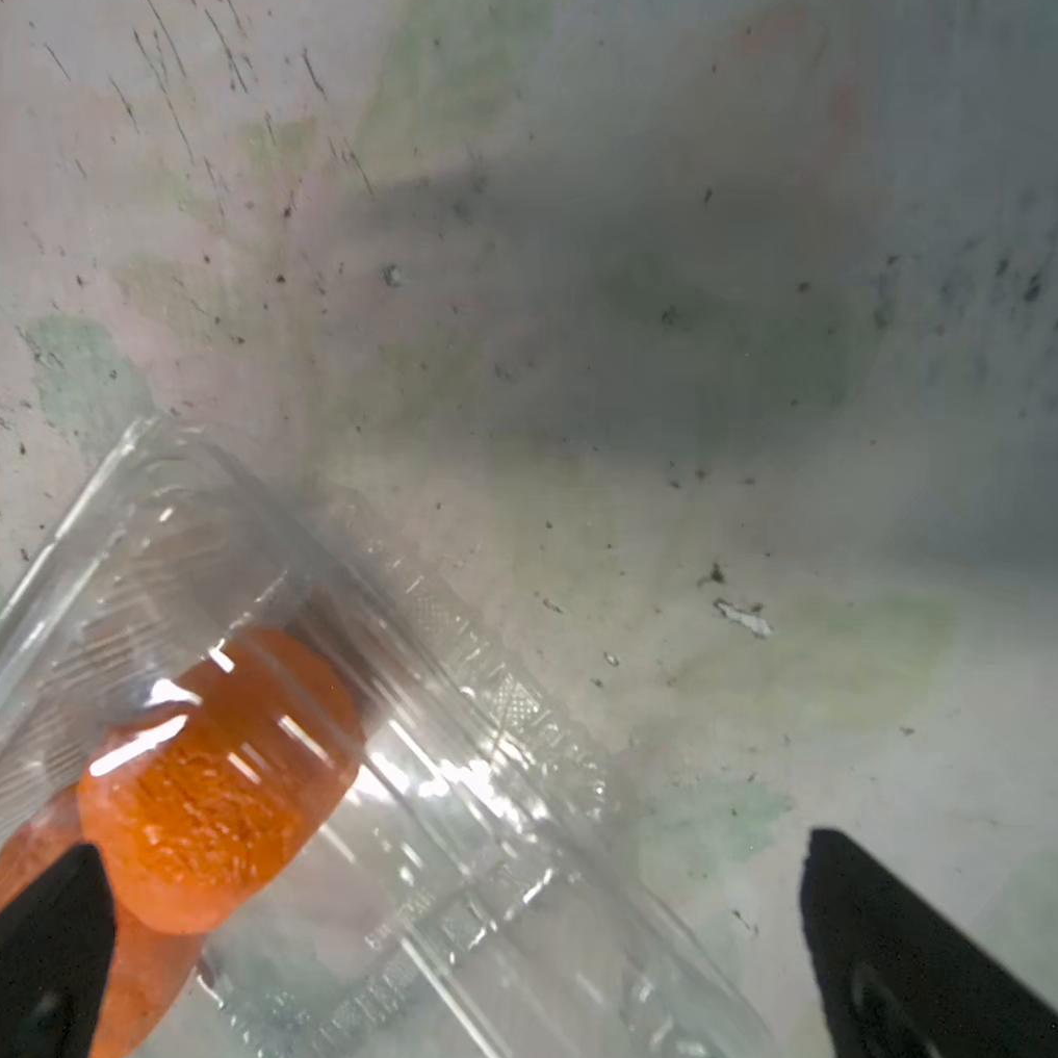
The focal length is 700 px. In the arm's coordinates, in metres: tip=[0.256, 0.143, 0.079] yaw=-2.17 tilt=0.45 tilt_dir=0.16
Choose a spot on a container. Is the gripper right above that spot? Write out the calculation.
Container: pixel (453, 935)
Going straight down, the gripper lands at: (533, 659)
Offset right in the picture ~ -0.019 m
Offset up in the picture ~ -0.071 m
Picture right, in the arm's axes = (cos(yaw), sin(yaw)) = (cos(-2.17), sin(-2.17)) = (-0.564, -0.826)
Picture up, in the arm's axes = (-sin(yaw), cos(yaw)) = (0.826, -0.564)
Move = offset right * picture right + offset up * picture up = -0.019 * (-0.564, -0.826) + (-0.071) * (0.826, -0.564) = (-0.048, 0.056) m
Target = tip + move = (0.256, 0.143) + (-0.048, 0.056) = (0.208, 0.199) m
Distance to move = sqrt((-0.048)**2 + 0.056**2) = 0.074 m
Lined up (within 0.02 m)? 0.074 >= 0.02, so no
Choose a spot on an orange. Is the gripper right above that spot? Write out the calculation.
Orange: pixel (203, 815)
Going straight down, the gripper lands at: (533, 659)
Offset right in the picture ~ -0.060 m
Offset up in the picture ~ -0.024 m
Picture right, in the arm's axes = (cos(yaw), sin(yaw)) = (cos(-2.17), sin(-2.17)) = (-0.564, -0.826)
Picture up, in the arm's axes = (-sin(yaw), cos(yaw)) = (0.826, -0.564)
Move = offset right * picture right + offset up * picture up = -0.060 * (-0.564, -0.826) + (-0.024) * (0.826, -0.564) = (0.014, 0.063) m
Target = tip + move = (0.256, 0.143) + (0.014, 0.063) = (0.270, 0.206) m
Distance to move = sqrt(0.014**2 + 0.063**2) = 0.065 m
Lined up (within 0.02 m)? 0.065 >= 0.02, so no
